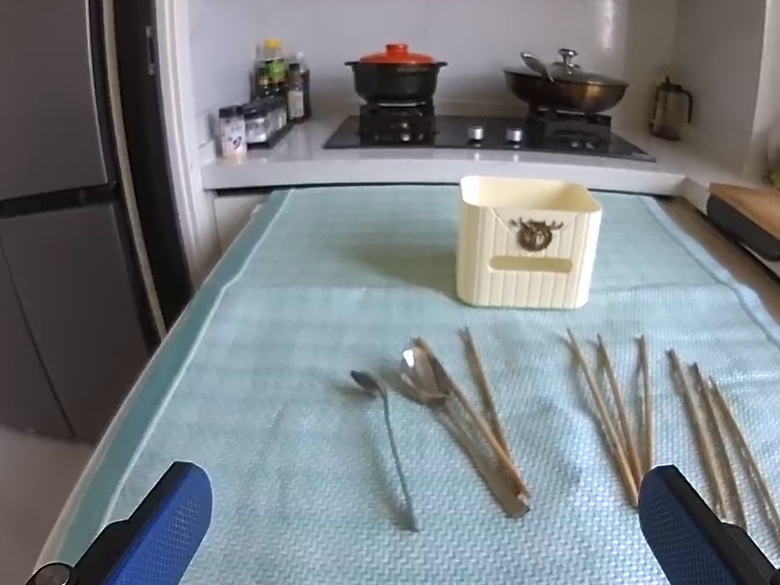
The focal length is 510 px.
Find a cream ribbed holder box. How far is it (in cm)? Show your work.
Position in the image: (530, 235)
Edges: (458, 240), (596, 246)
Span in pixels = √((596 − 458)² + (246 − 240)²) = 138 px
True span ≈ 16.0 cm
Distance from the camera = focal length × true span ÷ span in pixels = 510 × 16.0 ÷ 138 = 59.1 cm
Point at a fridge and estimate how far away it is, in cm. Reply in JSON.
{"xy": [46, 262], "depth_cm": 100.0}
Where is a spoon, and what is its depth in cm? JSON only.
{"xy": [364, 381], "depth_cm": 47.7}
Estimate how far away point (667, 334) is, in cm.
56.5
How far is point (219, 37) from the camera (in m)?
0.987
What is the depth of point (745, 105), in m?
1.004
